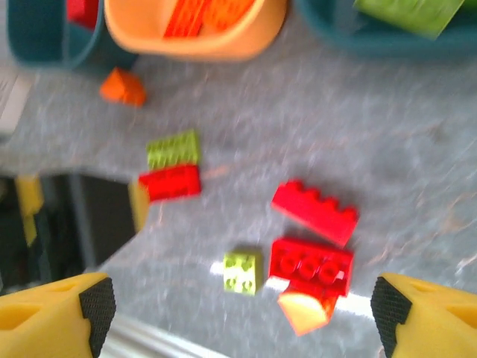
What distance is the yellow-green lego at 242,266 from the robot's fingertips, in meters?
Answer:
0.172
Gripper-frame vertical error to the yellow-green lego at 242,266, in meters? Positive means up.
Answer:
-0.113
